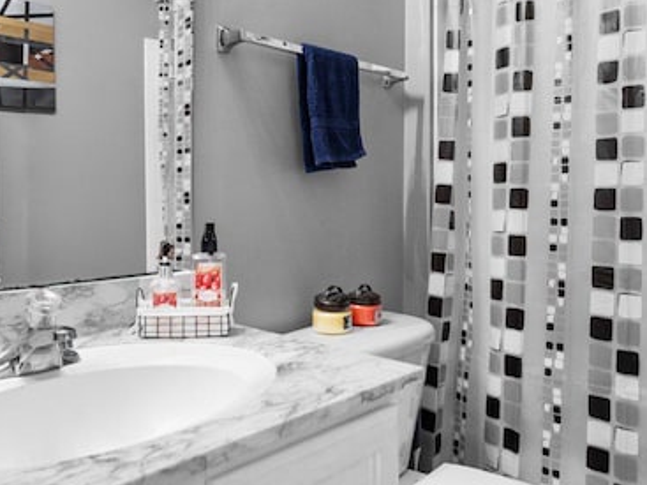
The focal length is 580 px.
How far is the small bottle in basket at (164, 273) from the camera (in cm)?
115.7
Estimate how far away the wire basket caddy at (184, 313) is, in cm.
110.4
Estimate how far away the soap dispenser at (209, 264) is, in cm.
118.8
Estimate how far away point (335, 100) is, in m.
1.594
